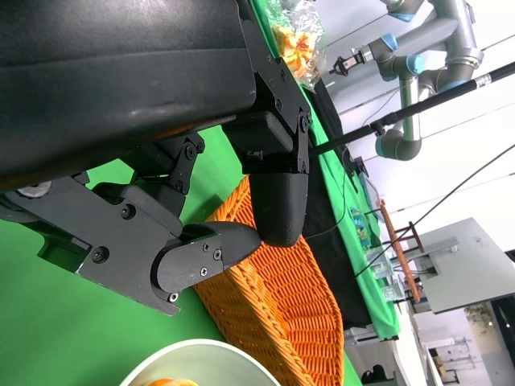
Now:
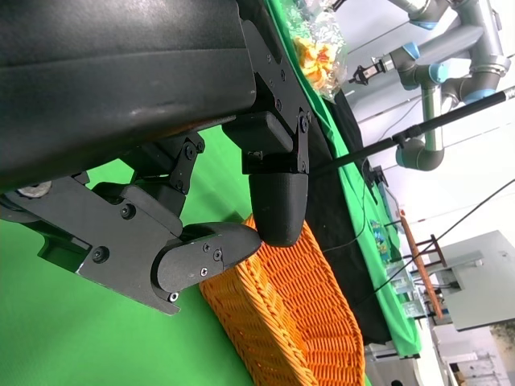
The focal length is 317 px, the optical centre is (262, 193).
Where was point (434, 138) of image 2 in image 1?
[412, 128]
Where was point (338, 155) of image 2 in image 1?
[318, 143]
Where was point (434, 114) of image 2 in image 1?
[411, 103]
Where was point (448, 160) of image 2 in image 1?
[426, 150]
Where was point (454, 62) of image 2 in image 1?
[430, 54]
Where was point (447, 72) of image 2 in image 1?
[423, 64]
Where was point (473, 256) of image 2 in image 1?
[449, 242]
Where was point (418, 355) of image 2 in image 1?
[396, 337]
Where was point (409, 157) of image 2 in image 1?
[388, 147]
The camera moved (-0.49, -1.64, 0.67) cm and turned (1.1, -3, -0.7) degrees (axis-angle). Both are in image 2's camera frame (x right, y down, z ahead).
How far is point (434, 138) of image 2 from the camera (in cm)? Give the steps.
Same point in image 1: (412, 128)
Lens distortion: small
With the camera's turn undone = (412, 128) rotated by (-1.1, 3, 0.7) degrees = (433, 135)
Shift in y = 135 - 138 = -3 px, too small to triangulate
Depth by eye ≈ 136.7 cm
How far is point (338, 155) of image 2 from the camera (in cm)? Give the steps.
Same point in image 1: (318, 143)
Lens distortion: small
With the camera's turn undone = (318, 143) rotated by (-1.1, 3, 0.7) degrees = (336, 150)
Shift in y = 150 - 155 = -5 px, too small to triangulate
Depth by eye ≈ 88.6 cm
